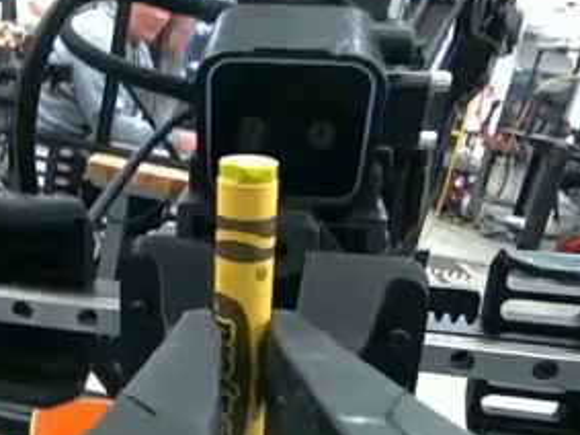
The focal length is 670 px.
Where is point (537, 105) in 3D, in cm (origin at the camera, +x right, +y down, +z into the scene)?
(170.6, -78.2, 508.3)

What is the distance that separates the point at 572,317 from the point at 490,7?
0.322 meters

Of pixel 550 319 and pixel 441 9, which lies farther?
pixel 441 9

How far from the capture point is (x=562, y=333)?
19.5 cm

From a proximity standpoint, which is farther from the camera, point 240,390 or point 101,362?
point 101,362

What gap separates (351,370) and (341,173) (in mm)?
116

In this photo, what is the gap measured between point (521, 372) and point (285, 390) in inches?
4.71

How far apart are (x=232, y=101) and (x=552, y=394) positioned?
0.121 meters

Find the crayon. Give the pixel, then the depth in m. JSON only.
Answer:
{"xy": [238, 343], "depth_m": 0.101}

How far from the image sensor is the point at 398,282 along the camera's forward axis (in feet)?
0.550

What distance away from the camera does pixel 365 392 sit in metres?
0.078

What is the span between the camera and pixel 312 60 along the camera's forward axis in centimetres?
17.5

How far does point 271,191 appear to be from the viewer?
0.326 feet

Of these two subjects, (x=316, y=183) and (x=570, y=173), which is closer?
(x=316, y=183)

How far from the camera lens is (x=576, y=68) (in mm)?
5045

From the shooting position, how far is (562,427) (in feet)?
0.668

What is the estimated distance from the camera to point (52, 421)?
462mm

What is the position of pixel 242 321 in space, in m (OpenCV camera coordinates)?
(-0.007, 0.016, 0.101)
